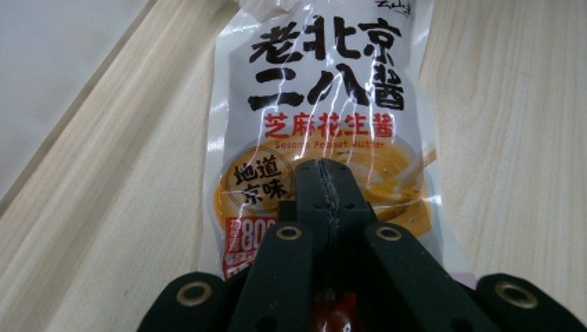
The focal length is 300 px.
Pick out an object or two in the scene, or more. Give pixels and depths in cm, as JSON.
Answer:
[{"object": "pouch", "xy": [326, 89], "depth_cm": 10.6}]

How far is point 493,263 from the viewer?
0.373 ft

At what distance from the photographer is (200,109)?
4.73 inches

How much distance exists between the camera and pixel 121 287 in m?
0.097

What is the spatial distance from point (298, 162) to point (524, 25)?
154mm

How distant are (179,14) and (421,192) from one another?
0.126 metres

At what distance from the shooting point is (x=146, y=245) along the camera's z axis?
0.333ft

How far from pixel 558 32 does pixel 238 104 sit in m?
0.173

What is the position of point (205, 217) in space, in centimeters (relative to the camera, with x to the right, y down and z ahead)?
(-3.1, 1.8, 10.7)

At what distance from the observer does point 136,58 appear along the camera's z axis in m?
0.124

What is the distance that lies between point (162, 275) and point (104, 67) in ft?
0.278

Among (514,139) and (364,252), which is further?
(514,139)

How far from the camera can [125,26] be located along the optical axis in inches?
4.79

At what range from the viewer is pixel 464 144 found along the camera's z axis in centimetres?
12.9

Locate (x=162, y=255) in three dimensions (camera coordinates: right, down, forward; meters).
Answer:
(-0.044, 0.030, 0.101)

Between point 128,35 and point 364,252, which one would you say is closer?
point 364,252

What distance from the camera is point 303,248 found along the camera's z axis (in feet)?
0.207

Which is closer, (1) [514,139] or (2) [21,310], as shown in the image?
(2) [21,310]
